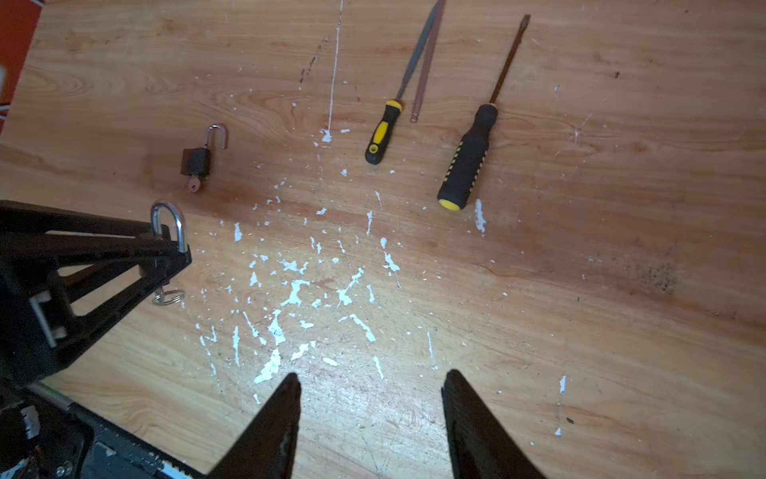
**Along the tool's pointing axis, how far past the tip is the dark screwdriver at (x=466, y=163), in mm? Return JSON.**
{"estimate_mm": 163}

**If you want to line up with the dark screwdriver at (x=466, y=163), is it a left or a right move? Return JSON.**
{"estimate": "right"}

